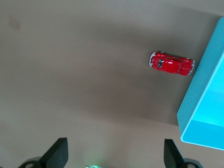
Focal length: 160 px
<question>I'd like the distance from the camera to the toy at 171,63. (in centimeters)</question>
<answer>40.7 cm</answer>
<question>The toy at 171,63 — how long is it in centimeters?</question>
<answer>11.3 cm</answer>
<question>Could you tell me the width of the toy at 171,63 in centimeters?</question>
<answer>4.4 cm</answer>
